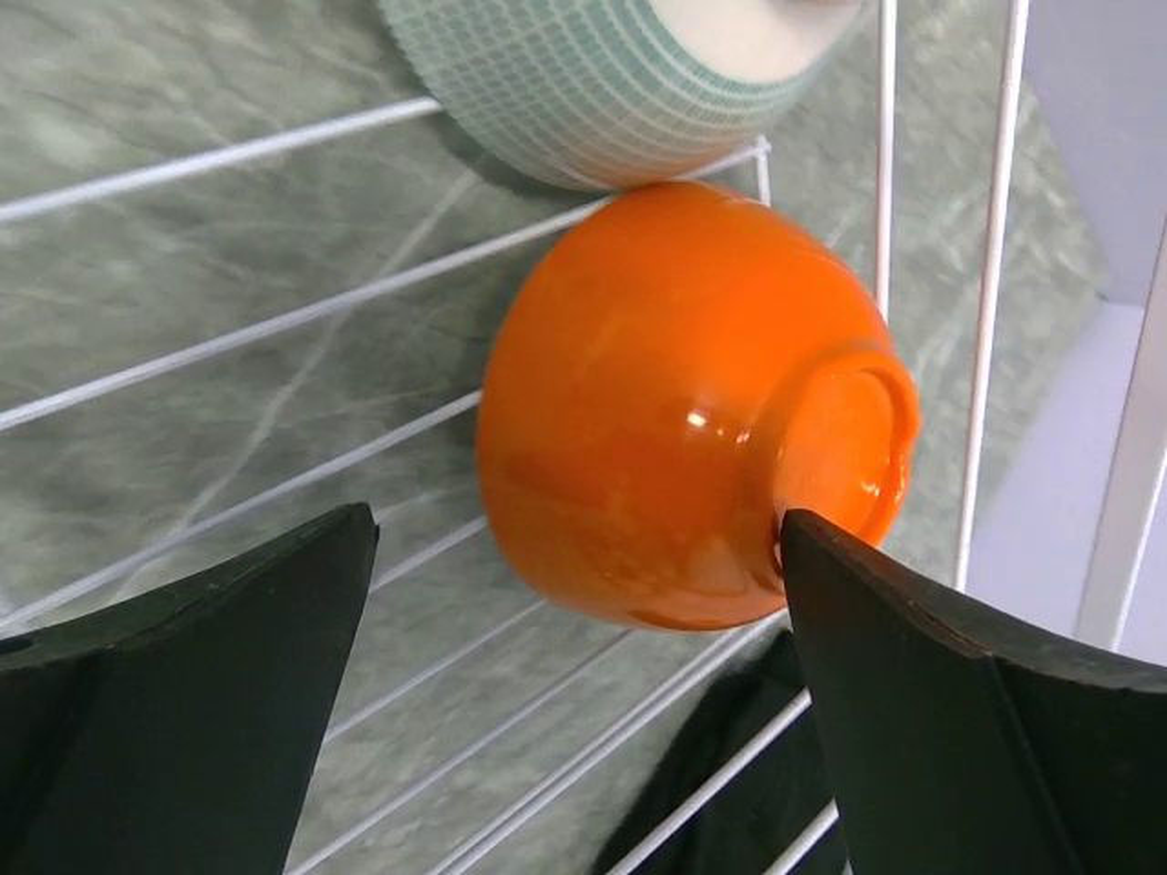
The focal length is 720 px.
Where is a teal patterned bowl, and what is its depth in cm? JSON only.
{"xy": [586, 95], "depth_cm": 11.9}
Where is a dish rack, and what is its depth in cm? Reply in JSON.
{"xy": [1133, 493], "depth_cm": 16.9}
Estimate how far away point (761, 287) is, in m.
0.135
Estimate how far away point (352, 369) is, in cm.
16.4
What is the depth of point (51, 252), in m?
0.125
